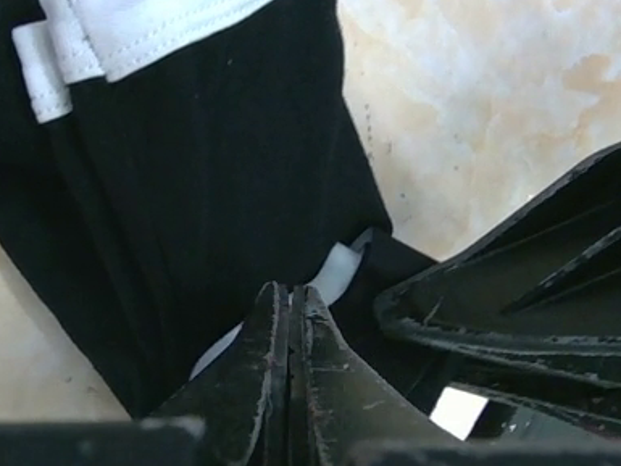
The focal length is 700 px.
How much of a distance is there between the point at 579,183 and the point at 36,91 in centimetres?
13.1

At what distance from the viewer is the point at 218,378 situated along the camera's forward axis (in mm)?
94

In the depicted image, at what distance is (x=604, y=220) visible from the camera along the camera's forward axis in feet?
0.582

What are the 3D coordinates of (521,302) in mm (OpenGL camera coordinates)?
(51, -17, -170)

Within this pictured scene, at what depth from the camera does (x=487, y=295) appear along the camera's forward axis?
0.583ft

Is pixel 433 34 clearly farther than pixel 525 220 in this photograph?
Yes

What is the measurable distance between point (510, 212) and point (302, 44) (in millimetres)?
114

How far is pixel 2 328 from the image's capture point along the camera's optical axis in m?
0.164

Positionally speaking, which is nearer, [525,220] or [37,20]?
[37,20]

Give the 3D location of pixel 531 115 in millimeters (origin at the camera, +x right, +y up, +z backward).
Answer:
(81, 43, -257)

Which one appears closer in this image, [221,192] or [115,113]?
[115,113]

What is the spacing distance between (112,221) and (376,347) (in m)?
0.078

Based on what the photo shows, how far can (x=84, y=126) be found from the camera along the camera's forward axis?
0.146m

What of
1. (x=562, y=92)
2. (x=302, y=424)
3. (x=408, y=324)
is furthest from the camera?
(x=562, y=92)

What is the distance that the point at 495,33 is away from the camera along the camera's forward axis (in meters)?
0.246

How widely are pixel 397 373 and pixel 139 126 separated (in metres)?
0.092

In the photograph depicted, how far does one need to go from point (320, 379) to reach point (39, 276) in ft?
0.311

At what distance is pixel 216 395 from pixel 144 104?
0.084 m

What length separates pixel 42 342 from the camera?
16.9 cm

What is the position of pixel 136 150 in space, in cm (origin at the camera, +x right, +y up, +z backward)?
(-3.9, 1.8, -15.5)

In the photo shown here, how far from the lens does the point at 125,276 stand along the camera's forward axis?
158mm

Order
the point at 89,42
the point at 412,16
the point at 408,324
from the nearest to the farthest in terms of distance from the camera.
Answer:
the point at 89,42, the point at 408,324, the point at 412,16

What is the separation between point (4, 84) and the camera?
0.465 feet
